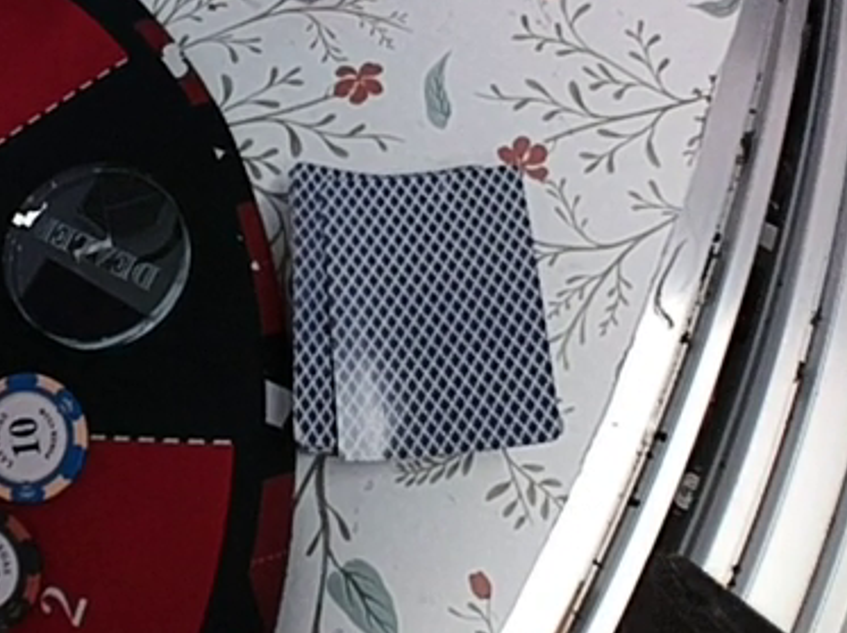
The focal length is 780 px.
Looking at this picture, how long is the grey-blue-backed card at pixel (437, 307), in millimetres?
It comes to about 84mm.
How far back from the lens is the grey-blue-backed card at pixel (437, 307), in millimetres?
The depth is 217mm.
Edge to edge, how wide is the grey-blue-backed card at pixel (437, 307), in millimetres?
Approximately 60mm.
